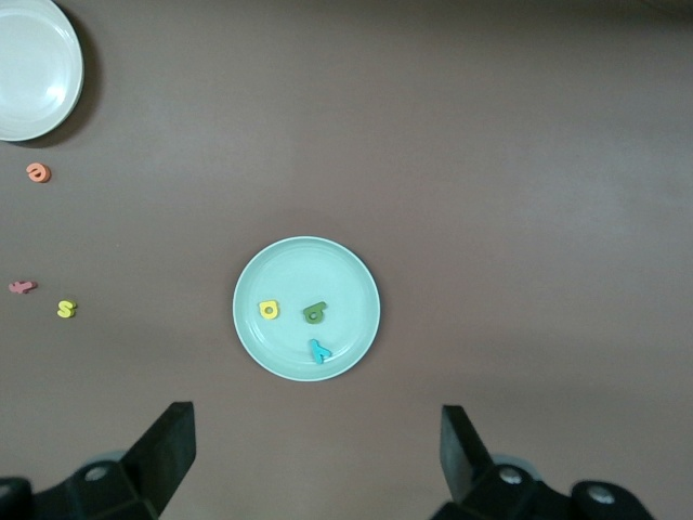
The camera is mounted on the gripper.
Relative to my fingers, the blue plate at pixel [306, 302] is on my left.
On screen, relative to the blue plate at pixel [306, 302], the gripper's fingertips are lower.
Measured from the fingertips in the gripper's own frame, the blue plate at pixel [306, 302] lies 44 mm left, 46 mm down and 417 mm forward.
